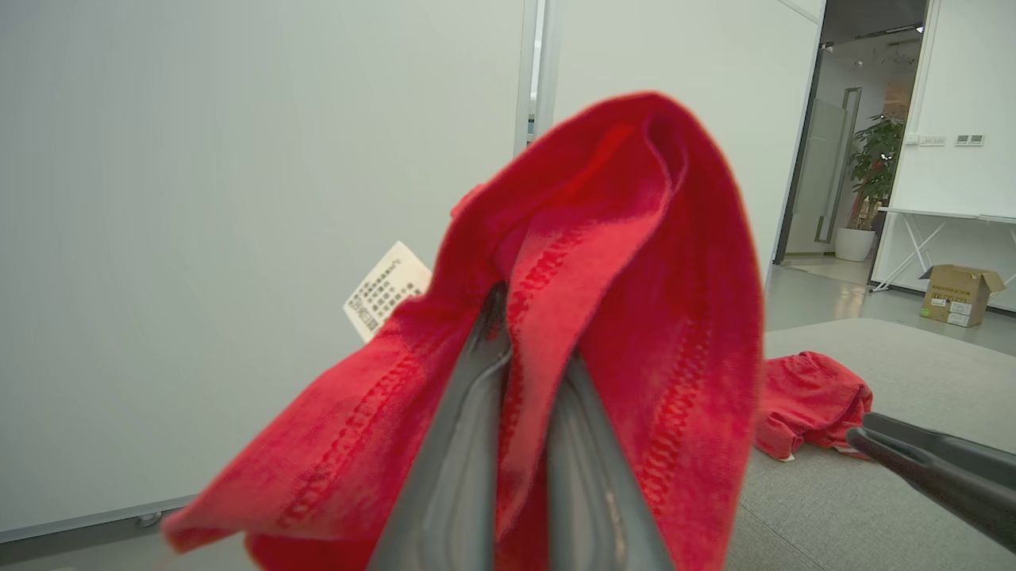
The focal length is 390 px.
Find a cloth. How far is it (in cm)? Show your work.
Position in the image: (816, 397)
Endpoints: (810, 442), (822, 355)
Span in the image = √((822 − 810)² + (442 − 355)²) = 88 px
Actual span ≈ 10.9 cm
Depth = focal length × actual span / span in the image = 390 × 10.9 / 88 = 48.3 cm
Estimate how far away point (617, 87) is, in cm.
86.2
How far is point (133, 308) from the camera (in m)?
0.56
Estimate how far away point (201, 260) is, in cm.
59.3
